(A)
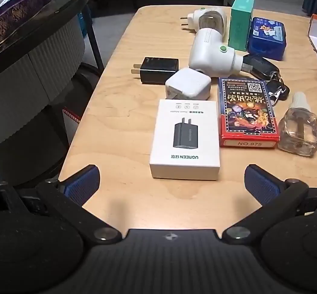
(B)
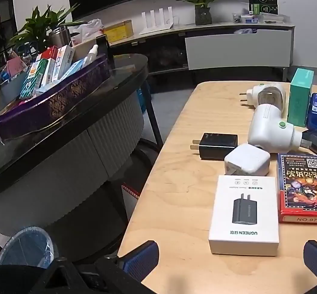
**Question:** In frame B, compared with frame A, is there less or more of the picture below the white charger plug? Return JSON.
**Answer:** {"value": "less"}

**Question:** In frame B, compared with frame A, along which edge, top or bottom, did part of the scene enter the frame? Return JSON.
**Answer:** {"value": "top"}

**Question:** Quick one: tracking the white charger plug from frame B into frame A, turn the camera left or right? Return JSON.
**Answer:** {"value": "left"}

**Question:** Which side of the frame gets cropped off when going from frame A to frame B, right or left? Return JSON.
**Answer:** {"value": "right"}

